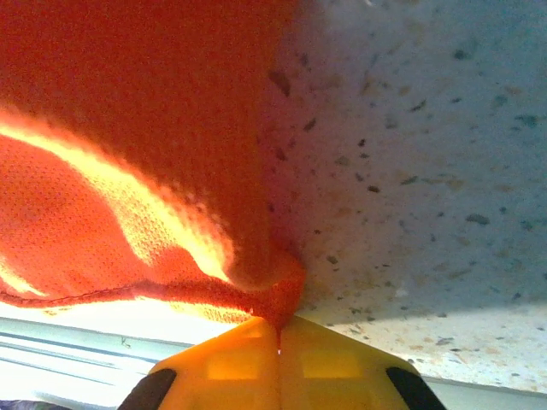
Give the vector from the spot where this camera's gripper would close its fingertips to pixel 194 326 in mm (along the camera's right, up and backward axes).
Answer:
(-28, -5, -19)

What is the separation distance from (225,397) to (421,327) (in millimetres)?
47

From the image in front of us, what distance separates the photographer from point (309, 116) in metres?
0.050

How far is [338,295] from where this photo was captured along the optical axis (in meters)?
0.077

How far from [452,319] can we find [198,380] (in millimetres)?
54

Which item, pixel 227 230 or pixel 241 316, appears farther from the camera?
pixel 241 316

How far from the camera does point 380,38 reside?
0.041 metres

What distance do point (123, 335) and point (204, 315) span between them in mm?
76

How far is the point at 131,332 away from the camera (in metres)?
0.138

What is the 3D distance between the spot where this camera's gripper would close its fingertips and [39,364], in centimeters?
22.3

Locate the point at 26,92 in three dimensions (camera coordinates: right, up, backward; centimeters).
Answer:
(-4.2, 2.0, -5.6)

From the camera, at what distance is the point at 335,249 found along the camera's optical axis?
6.8 cm

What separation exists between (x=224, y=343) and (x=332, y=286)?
0.027 metres

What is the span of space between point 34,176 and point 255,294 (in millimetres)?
57

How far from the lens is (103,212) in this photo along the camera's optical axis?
77mm

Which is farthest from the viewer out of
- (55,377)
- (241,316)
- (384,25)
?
(55,377)

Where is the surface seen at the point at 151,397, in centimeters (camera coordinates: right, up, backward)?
(-2.0, -3.1, -5.5)

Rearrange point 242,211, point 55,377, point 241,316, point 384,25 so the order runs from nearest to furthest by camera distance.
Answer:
point 384,25, point 242,211, point 241,316, point 55,377

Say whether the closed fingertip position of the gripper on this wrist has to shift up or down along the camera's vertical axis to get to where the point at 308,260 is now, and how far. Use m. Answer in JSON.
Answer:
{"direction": "up", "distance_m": 0.023}

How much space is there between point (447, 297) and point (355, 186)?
0.032 m

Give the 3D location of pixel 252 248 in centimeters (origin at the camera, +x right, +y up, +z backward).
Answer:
(-0.4, -0.8, -6.8)

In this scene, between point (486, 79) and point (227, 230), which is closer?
point (486, 79)

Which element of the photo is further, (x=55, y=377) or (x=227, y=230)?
(x=55, y=377)

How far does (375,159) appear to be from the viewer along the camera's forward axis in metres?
0.052

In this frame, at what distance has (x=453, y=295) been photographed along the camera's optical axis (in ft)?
0.218

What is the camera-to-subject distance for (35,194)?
0.253 feet

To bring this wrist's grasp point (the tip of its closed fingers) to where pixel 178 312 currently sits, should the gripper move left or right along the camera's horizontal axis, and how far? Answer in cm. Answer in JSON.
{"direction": "left", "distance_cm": 2.8}
